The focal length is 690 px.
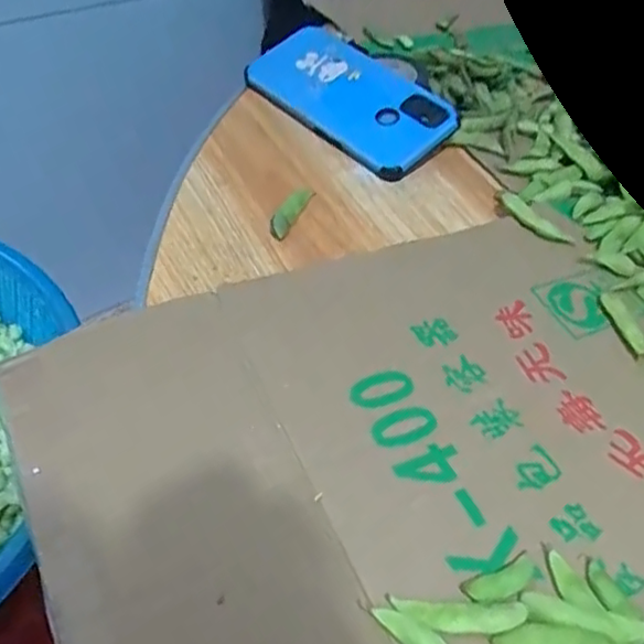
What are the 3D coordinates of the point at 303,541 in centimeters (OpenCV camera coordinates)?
(-0.8, 9.4, 29.4)

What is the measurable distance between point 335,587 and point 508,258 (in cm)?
23.4

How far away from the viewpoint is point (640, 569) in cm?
30.4

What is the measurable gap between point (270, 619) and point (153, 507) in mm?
69

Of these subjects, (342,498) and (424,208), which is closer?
(342,498)

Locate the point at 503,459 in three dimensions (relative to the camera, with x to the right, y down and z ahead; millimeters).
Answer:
(88, 67, 333)

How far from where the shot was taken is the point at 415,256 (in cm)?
41.6

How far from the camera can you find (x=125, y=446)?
0.315 metres

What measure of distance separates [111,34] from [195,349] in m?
0.736

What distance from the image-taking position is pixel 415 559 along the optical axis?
0.967 feet

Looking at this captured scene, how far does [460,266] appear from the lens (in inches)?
16.41

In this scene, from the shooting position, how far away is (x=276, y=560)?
288 mm

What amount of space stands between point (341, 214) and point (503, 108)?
7.24 inches

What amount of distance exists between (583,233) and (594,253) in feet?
0.066

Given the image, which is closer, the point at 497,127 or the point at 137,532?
the point at 137,532

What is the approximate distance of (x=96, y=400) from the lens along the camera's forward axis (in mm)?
325

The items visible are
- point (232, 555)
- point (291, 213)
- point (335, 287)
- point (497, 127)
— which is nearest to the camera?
point (232, 555)

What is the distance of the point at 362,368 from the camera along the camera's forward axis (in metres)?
0.355

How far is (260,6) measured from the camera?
1.079 metres

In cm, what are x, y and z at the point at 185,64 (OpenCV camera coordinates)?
(-21.5, -40.7, 108.6)

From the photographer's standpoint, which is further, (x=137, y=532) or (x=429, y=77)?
(x=429, y=77)

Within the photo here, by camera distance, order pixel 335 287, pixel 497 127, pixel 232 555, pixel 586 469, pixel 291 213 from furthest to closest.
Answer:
pixel 497 127 > pixel 291 213 > pixel 335 287 > pixel 586 469 > pixel 232 555

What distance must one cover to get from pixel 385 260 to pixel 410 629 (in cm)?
21.0
